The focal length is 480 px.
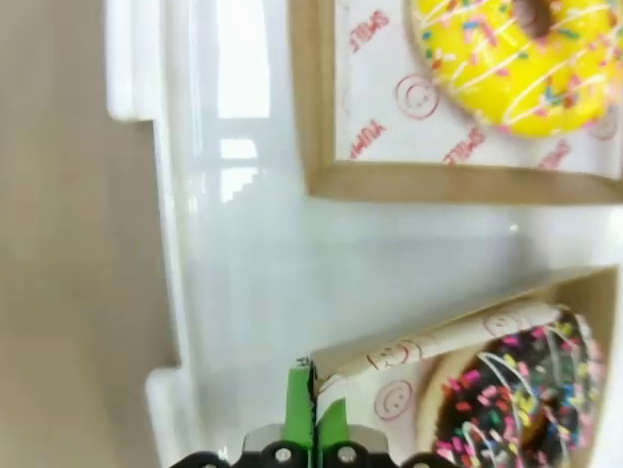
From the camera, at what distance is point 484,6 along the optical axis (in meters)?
0.145

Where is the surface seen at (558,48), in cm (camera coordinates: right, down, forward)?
(9.0, -6.9, 15.2)

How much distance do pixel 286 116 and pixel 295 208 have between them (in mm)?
35

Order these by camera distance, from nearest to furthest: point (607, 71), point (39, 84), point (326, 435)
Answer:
point (326, 435)
point (607, 71)
point (39, 84)

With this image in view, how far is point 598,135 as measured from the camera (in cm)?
17.8

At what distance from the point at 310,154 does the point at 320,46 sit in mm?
41

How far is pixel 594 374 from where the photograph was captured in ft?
0.573

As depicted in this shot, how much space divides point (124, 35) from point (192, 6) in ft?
0.097

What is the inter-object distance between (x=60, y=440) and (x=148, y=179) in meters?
0.147

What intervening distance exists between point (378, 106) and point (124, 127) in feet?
0.328

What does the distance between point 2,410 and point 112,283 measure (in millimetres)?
105

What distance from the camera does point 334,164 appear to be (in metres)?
0.180

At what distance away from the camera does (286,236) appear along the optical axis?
18.8 centimetres

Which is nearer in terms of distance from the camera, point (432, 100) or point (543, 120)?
point (543, 120)

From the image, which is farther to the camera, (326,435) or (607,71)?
(607,71)

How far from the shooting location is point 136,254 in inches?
7.62

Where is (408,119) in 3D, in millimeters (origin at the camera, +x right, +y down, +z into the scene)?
(38, -45, 182)

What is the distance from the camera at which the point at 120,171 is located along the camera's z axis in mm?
185

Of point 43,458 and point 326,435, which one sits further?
point 43,458

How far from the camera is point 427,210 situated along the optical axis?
191mm

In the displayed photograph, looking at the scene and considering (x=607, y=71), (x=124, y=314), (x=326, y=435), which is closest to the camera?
(x=326, y=435)

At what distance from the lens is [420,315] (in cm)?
20.2

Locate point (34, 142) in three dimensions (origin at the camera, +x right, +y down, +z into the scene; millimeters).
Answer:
(-116, -41, 179)
